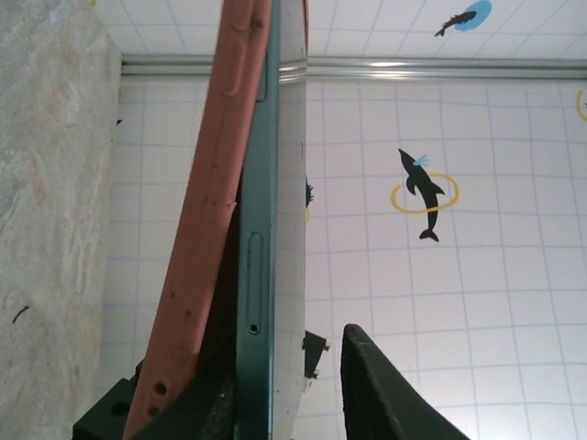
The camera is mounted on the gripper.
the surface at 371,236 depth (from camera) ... 66.9 centimetres
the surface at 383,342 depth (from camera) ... 63.6 centimetres
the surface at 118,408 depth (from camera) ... 15.4 centimetres
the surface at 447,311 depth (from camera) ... 65.4 centimetres
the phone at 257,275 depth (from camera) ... 7.3 centimetres
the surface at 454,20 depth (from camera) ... 61.1 centimetres
